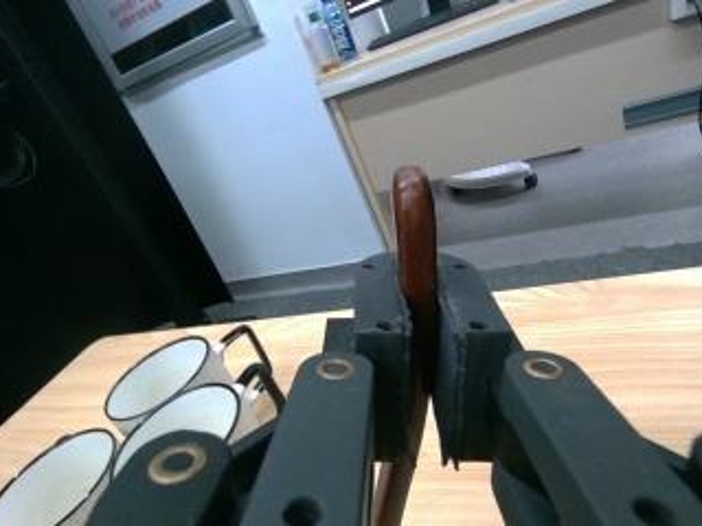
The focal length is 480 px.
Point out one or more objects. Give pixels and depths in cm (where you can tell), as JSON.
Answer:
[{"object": "spoon handle", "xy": [413, 235], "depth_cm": 8.6}, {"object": "mugs", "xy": [170, 389]}]

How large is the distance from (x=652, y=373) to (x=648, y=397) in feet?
0.069

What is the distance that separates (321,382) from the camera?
6.7 cm

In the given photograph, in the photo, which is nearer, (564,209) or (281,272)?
(564,209)

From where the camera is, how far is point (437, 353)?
88 mm

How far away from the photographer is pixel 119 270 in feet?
5.512

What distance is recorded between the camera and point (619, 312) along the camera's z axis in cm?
36.9

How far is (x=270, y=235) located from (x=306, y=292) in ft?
0.848

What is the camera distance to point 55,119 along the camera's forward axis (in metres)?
1.420

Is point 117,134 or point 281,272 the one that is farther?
point 281,272

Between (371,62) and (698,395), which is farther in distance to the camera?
(371,62)

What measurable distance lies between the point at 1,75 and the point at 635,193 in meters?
1.994

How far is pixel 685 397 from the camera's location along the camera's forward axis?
288mm

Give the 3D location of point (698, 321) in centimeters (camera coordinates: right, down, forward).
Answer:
(25.1, 4.2, 33.2)

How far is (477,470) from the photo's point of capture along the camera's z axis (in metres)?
0.304

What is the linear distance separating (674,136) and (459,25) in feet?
3.404

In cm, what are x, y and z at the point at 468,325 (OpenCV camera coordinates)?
(1.9, 1.0, 7.6)

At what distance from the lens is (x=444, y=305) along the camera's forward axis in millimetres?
85
